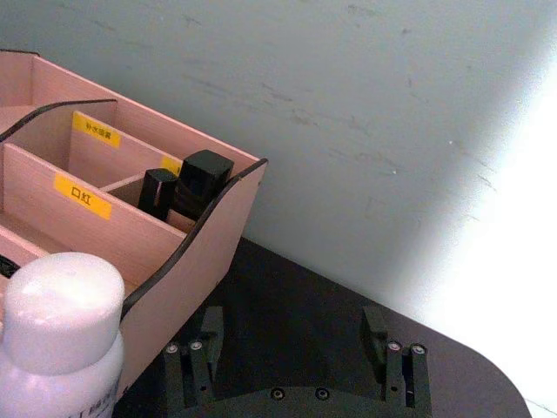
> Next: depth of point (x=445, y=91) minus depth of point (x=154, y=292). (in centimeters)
14.0 cm
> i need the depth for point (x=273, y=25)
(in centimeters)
36.3 cm
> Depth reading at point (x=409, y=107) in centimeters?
35.4 cm
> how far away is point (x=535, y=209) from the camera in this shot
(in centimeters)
35.3 cm
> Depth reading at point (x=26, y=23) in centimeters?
44.7 cm
